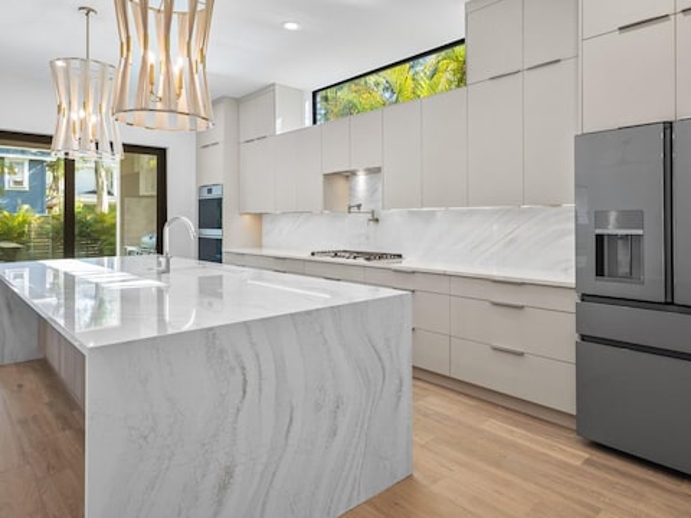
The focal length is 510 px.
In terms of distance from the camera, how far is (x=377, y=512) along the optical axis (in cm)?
200

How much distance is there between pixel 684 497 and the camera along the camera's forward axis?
6.82 feet

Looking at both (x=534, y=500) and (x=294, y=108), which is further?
(x=294, y=108)

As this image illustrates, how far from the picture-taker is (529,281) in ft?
9.39

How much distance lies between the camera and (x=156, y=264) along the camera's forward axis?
3.60 m

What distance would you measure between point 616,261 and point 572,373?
68 cm

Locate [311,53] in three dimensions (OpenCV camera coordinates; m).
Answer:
(-0.29, -1.78, 4.40)

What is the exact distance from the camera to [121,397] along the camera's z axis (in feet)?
4.69

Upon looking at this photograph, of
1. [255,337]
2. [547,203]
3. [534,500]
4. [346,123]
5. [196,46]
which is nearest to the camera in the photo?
[255,337]

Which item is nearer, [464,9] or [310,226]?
[464,9]

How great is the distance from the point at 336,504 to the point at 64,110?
9.47 feet

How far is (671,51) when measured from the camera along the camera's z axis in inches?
88.0

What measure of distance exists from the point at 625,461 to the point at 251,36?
379 cm

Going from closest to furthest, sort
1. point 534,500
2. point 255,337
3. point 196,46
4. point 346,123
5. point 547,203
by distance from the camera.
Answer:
point 255,337, point 534,500, point 196,46, point 547,203, point 346,123

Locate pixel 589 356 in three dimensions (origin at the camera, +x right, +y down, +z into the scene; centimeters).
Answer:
(122, 49, 251)

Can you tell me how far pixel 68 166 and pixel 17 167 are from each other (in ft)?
1.53

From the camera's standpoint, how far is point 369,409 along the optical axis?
2080mm

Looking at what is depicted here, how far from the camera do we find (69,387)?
3401 mm

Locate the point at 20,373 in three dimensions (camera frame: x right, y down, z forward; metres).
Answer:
(-2.46, 0.87, 3.91)

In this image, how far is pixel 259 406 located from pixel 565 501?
52.4 inches

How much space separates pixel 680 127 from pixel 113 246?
5676 mm

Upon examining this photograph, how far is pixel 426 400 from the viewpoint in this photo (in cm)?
323

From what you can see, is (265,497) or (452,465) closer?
(265,497)
